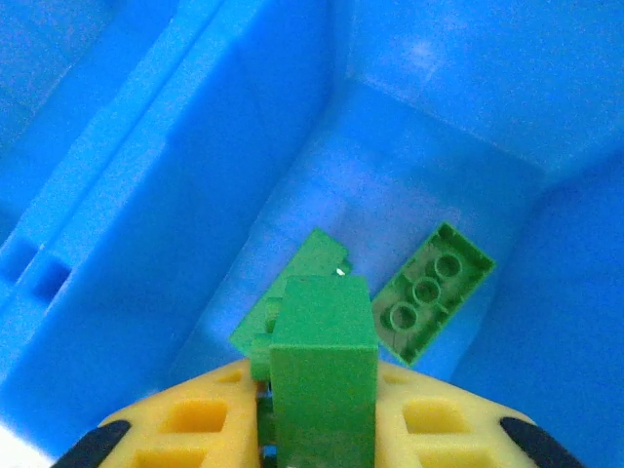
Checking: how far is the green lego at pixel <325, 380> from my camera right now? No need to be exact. approximately 0.07 m
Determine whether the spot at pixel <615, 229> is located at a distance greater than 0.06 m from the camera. yep
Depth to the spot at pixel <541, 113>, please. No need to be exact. approximately 0.17 m
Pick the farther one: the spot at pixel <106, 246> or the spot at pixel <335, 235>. the spot at pixel <335, 235>
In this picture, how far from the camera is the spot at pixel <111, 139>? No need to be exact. approximately 0.10 m
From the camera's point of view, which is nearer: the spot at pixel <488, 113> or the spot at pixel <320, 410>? the spot at pixel <320, 410>
